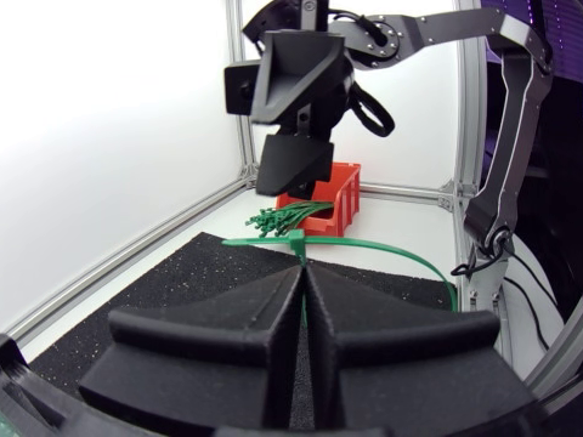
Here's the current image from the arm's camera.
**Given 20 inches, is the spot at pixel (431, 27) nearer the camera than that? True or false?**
true

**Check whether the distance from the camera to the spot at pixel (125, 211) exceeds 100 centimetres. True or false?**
false

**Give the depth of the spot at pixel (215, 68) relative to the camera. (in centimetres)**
77.5 centimetres.

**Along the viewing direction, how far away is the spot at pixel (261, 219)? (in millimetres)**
The spot at pixel (261, 219) sits about 547 millimetres away.

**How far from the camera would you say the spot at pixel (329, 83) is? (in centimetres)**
Roughly 14.4 centimetres from the viewpoint.

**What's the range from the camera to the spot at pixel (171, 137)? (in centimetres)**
69.5 centimetres, roughly.

